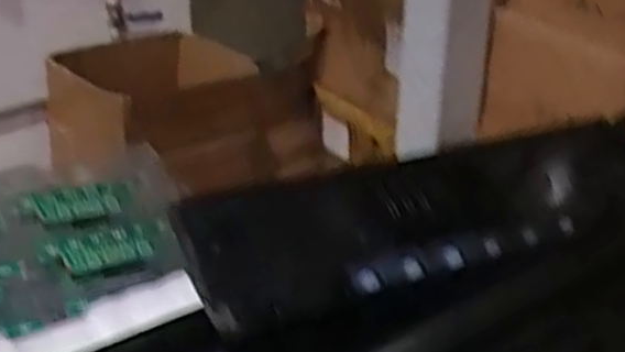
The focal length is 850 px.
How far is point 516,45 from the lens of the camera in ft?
4.271

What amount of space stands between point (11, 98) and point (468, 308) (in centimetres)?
161.6

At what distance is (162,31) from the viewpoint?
175.9cm

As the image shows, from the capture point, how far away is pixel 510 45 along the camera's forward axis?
1.305 metres

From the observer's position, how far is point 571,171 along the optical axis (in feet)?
1.359

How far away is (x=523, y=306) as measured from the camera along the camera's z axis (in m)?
0.317

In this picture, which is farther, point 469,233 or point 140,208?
point 140,208

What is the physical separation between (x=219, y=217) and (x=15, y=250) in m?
0.554

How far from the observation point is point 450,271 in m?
0.355

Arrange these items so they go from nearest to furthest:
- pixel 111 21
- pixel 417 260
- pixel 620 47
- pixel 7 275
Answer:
pixel 417 260
pixel 7 275
pixel 620 47
pixel 111 21

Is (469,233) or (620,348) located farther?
(469,233)

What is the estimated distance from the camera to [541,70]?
1305mm

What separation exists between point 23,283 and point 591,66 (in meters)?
0.881

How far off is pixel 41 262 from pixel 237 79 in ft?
2.803

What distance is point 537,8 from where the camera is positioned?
1.271 meters

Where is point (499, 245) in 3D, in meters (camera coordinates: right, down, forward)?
(0.082, 0.031, 0.373)

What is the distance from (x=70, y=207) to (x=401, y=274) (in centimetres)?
62.7

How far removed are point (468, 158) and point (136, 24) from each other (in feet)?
4.682

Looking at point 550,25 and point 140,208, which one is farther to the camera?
point 550,25

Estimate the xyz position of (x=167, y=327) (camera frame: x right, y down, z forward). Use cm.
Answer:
(-7.6, 8.0, 45.0)

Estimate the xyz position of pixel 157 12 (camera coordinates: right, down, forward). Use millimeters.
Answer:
(-307, -325, 1699)

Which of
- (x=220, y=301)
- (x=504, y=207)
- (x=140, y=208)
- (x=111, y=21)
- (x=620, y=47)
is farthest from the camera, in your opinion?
(x=111, y=21)

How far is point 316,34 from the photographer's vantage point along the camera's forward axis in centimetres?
178.7
